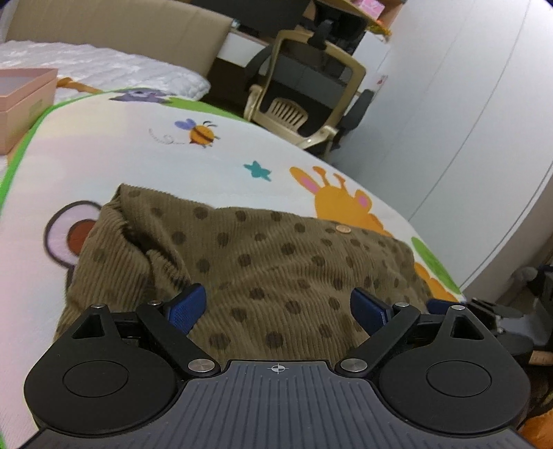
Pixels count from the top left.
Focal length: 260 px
<question>delta depth the white quilted bed located at 103,66 vs the cartoon-printed play mat located at 121,155? Answer in cm.</question>
<answer>33 centimetres</answer>
<question>delta depth the point at 363,36 vs the point at 309,404? Answer in cm.</question>
<answer>117 centimetres</answer>
<question>delta depth the point at 444,117 vs the point at 237,204? Answer in cm.</question>
<answer>60 centimetres</answer>
<question>How far do you reckon the point at 444,117 is from the white quilted bed located at 103,66? Answer in cm.</question>
<answer>131 centimetres</answer>
<question>Work out how far the office chair located at 304,86 is from the camera's viewpoint. Answer in cm.</question>
<answer>123 centimetres</answer>
